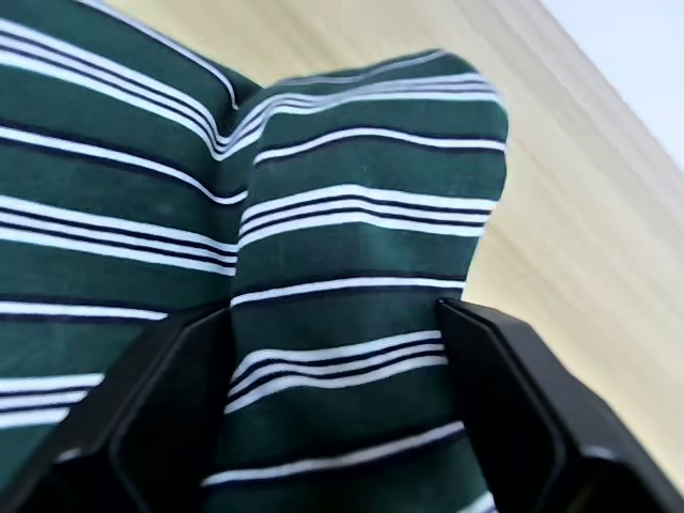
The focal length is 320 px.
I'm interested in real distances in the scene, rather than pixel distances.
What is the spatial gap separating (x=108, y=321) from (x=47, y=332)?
0.012 m

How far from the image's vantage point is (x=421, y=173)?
100 mm

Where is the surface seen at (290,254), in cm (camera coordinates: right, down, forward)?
(-1.4, -0.6, 8.7)

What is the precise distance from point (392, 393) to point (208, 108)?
4.55 inches

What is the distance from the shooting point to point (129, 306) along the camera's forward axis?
0.087 m

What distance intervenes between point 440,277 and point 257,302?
0.181 feet

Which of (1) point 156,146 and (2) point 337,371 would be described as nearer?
(2) point 337,371

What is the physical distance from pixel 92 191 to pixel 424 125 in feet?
0.322

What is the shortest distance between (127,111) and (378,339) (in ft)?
0.331

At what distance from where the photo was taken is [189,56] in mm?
117

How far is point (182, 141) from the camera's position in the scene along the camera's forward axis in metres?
0.107

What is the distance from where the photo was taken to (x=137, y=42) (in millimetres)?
105

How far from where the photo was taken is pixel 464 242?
0.104 metres

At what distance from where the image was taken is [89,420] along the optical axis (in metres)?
0.053

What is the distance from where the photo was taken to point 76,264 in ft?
0.271

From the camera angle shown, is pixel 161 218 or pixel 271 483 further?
pixel 161 218

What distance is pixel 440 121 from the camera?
104mm

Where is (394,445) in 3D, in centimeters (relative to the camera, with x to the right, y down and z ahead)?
(1.3, 4.1, 7.9)

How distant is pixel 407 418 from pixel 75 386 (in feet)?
0.268

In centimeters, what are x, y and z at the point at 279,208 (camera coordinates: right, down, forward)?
(-1.8, -1.9, 9.1)

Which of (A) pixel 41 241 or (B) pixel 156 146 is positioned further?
(B) pixel 156 146
